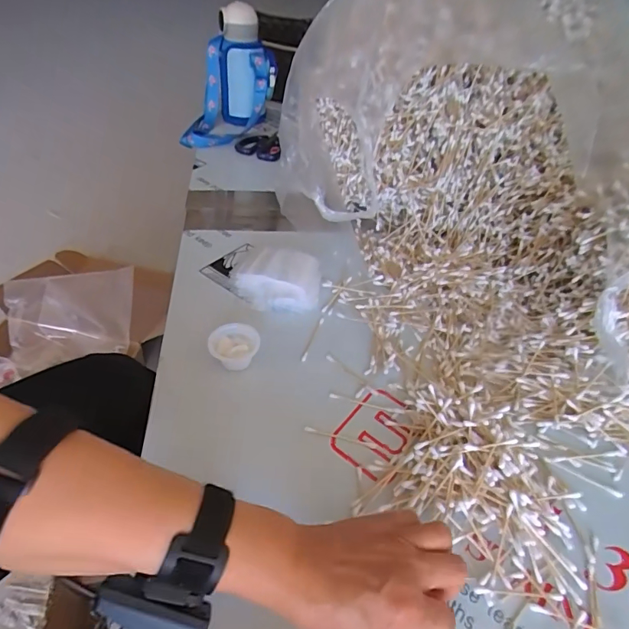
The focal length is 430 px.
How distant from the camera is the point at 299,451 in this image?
44.3 centimetres

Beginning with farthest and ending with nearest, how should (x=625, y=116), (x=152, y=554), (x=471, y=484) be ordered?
1. (x=625, y=116)
2. (x=471, y=484)
3. (x=152, y=554)

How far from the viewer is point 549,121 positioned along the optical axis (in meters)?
0.601

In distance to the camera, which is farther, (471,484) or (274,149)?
(274,149)

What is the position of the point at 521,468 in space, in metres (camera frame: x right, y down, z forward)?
(0.182, 0.136, 0.382)

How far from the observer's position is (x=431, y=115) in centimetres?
59.5

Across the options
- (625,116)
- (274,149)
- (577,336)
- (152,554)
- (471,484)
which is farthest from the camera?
(274,149)

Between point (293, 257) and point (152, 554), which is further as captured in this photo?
point (293, 257)

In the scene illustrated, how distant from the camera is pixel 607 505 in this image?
0.399 meters

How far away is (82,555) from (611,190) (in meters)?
0.567

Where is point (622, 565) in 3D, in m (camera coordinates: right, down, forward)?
(0.259, 0.211, 0.364)

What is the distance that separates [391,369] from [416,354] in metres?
0.040

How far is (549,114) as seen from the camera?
60.8cm

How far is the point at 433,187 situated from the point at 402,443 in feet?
1.205

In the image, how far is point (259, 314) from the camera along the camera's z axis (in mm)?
536

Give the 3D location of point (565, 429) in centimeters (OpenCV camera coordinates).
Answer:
(25.8, 11.8, 44.5)

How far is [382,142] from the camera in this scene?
2.007 ft

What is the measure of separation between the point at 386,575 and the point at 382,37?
60.3cm

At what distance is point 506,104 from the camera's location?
0.579m

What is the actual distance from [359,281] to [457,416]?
232 mm

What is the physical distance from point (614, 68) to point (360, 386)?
512mm

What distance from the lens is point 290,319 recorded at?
531mm

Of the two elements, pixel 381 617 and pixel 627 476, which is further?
pixel 627 476
